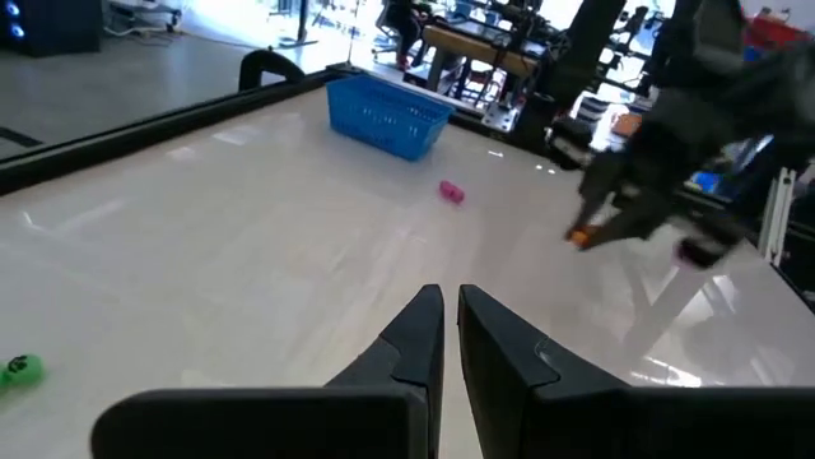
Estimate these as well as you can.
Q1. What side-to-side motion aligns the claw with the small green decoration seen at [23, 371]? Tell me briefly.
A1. 19.7 centimeters to the left.

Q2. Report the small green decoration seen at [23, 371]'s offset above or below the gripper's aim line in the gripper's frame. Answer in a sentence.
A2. Go 7.5 centimeters down.

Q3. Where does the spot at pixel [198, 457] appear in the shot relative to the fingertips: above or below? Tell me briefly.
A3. The spot at pixel [198, 457] appears below the fingertips in the shot.

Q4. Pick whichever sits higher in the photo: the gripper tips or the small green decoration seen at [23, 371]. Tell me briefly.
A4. The gripper tips are higher in the photo.

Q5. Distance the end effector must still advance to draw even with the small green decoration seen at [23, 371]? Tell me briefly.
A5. Approximately 6.5 centimeters.

